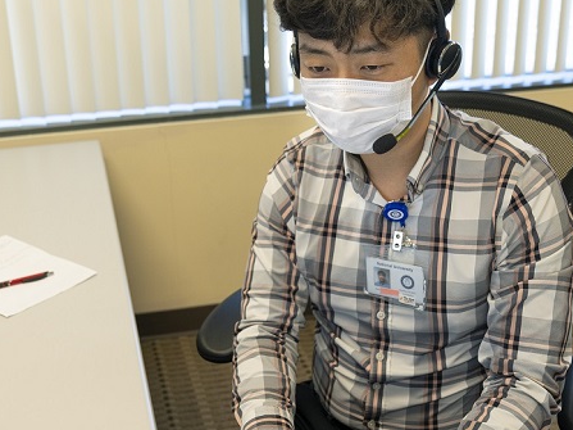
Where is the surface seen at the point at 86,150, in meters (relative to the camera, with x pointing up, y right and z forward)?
(0.18, -0.56, 2.23)

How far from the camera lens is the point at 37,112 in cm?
231

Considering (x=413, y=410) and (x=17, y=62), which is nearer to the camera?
(x=413, y=410)

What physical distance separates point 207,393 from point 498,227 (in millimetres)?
1416

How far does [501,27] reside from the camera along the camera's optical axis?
8.36 ft

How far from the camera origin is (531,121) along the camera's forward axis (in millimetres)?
1392

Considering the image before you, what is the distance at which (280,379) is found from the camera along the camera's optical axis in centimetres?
116

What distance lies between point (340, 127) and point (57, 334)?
1.87ft

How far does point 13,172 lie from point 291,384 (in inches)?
46.8

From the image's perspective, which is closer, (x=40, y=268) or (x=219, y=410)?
(x=40, y=268)

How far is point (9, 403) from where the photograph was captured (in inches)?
43.3

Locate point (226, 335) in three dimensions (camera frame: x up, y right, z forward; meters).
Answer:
(-0.19, -0.10, 1.27)

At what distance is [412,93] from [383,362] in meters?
0.40

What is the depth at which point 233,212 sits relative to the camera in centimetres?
256

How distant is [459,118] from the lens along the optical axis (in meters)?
1.20

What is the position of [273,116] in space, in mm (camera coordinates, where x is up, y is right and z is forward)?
(302, -41, 2468)

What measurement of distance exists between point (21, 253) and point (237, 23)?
1.10 meters

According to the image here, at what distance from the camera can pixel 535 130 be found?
1383 millimetres

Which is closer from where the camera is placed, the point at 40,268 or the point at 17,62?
the point at 40,268

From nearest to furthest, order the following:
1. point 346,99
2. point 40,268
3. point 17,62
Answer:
point 346,99 → point 40,268 → point 17,62

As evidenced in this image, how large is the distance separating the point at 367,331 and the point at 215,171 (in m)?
1.35

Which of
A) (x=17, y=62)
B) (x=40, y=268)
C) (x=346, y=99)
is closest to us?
(x=346, y=99)

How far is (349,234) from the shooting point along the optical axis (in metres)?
1.19
